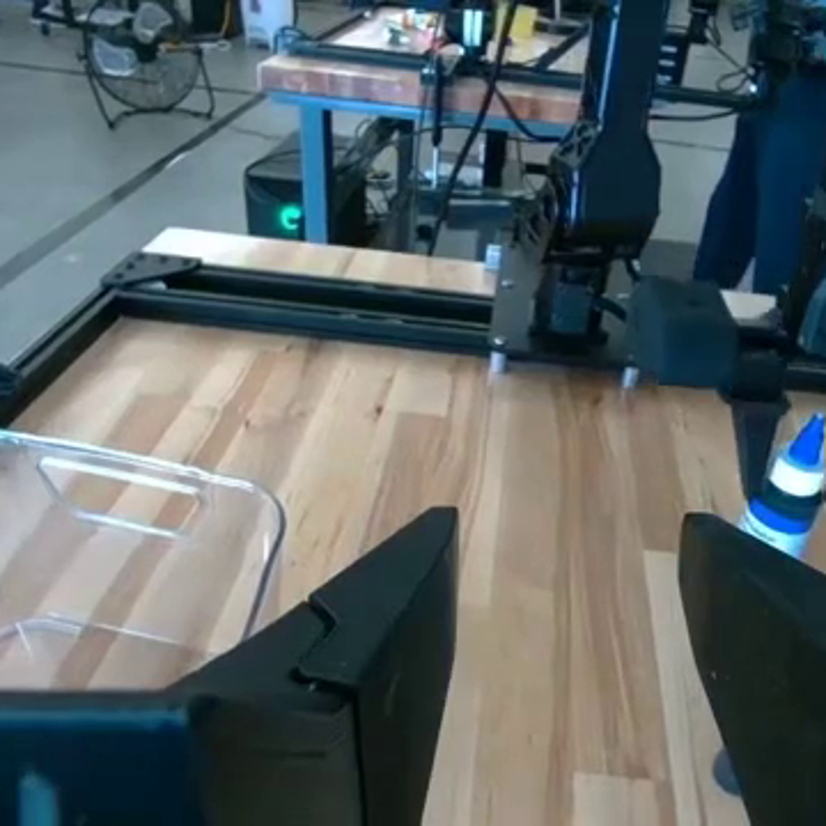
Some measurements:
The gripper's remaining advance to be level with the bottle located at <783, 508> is 10 inches.
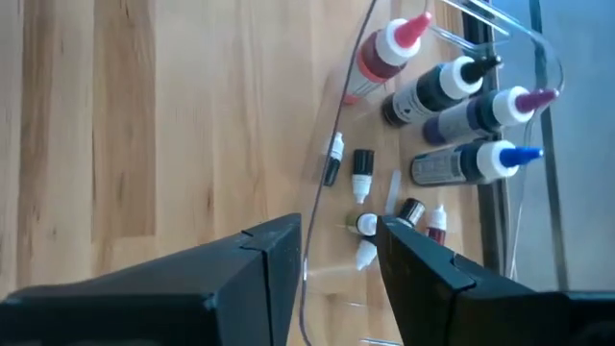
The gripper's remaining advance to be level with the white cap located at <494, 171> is 5 inches.
